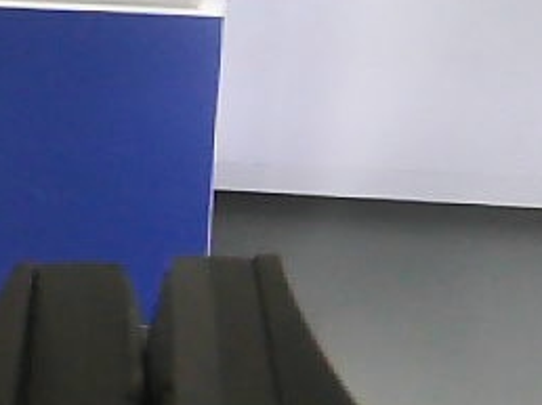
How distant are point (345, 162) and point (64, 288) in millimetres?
1427

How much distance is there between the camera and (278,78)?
1.436 m

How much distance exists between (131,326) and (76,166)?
101.4 cm

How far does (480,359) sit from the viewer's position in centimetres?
134.0

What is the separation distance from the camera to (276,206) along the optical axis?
60.36 inches

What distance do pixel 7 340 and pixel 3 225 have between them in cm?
108.5

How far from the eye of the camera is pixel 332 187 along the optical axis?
5.097ft

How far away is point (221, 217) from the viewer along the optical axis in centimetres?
150.6

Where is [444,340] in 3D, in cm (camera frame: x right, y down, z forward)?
(21.1, 16.8, 136.1)

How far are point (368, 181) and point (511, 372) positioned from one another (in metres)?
0.349

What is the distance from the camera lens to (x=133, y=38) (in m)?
1.004

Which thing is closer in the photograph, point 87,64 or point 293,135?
point 87,64

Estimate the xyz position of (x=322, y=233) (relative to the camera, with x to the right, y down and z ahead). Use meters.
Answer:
(0.072, 0.043, 1.497)

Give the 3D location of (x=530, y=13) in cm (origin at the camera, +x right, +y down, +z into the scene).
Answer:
(33.5, -24.7, 138.4)

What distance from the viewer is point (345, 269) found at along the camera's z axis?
1447mm

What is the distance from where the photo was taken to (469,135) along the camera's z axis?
149.9 cm

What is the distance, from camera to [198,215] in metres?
1.142

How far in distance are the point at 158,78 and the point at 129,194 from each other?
0.496 ft

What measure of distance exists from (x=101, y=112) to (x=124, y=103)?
0.027m
